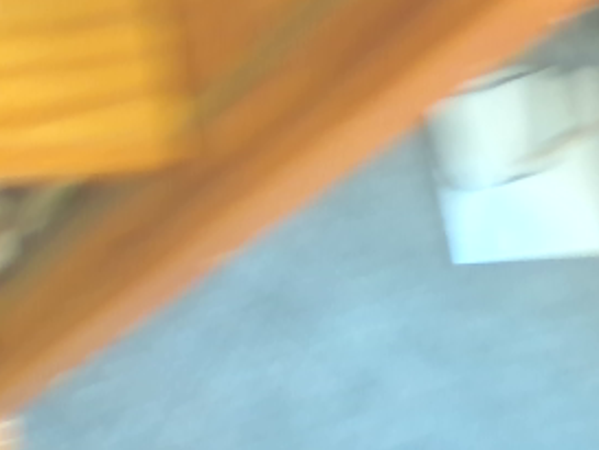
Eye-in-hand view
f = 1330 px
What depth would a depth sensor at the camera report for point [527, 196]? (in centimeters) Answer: 164
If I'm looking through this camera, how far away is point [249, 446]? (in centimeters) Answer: 130
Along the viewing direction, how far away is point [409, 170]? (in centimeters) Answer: 154
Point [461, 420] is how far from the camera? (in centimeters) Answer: 146
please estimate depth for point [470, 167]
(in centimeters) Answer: 161
